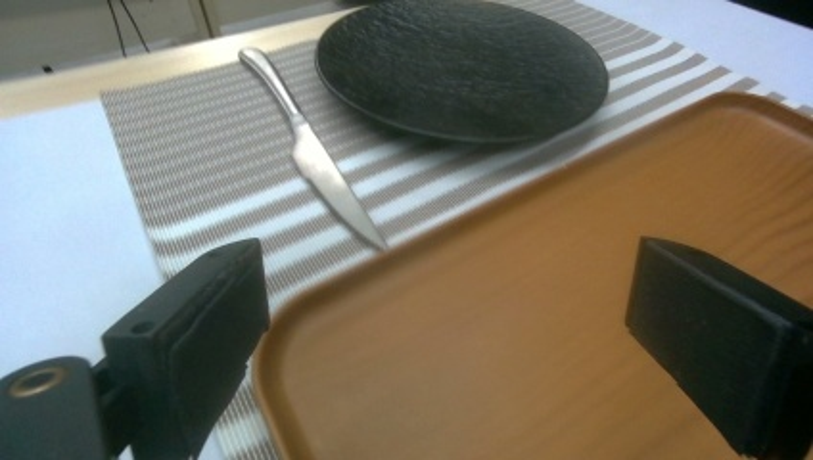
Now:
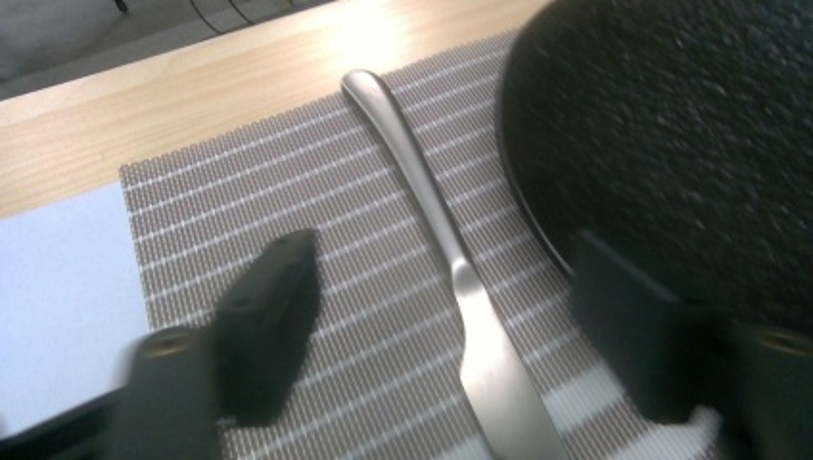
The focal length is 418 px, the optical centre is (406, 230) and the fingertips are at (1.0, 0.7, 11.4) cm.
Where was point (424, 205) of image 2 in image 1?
[280, 98]
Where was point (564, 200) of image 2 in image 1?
[349, 82]
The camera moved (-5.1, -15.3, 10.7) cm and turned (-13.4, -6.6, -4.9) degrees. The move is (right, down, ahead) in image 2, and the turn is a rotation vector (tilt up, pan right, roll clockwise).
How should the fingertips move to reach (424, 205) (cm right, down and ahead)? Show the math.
Same point in image 1: (280, 98)
Lens distortion: small
Corrected for the turn = (280, 98) rotated by (13.4, 6.6, 4.9) degrees = (337, -24)
Shift in y = -24 - 205 = -229 px
Pixels from centre = -24 - 230 = -254 px
Depth = (focal length * move down - pixels from centre * move ahead) / shift = (418 * (-15.3) - (-254) * 10.7) / (-229) = (-6395.4 - (-2717.8)) / (-229) = -3677.6 / (-229) = 16.1 cm
Right of the camera = (x - centre x) * depth / focal length = (424 - 406) * 16.1 / 418 = 0.7 cm
Down from the camera = (y - centre y) * depth / focal length = (205 - 230) * 16.1 / 418 = -1.0 cm
Offset = (right, down, depth) - fingertips = (0.7, -1.0, 16.1) - (1.0, 0.7, 11.4) = (-0.3, -1.7, 4.7) cm
If I closed now, would that point be between the fingertips? no
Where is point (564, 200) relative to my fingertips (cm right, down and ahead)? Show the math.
Same point in image 1: (349, 82)
Lens distortion: small
Corrected for the turn = (349, 82) rotated by (13.4, 6.6, 4.9) degrees = (412, -42)
Shift in y = -42 - 200 = -242 px
Pixels from centre = -42 - 230 = -272 px
Depth = (focal length * move down - pixels from centre * move ahead) / shift = (418 * (-15.3) - (-272) * 10.7) / (-242) = (-6395.4 - (-2910.4)) / (-242) = -3485 / (-242) = 14.4 cm
Right of the camera = (x - centre x) * depth / focal length = (564 - 406) * 14.4 / 418 = 5.4 cm
Down from the camera = (y - centre y) * depth / focal length = (200 - 230) * 14.4 / 418 = -1.0 cm
Offset = (right, down, depth) - fingertips = (5.4, -1.0, 14.4) - (1.0, 0.7, 11.4) = (4.4, -1.7, 3.0) cm
If I closed now, would that point be between the fingertips? no
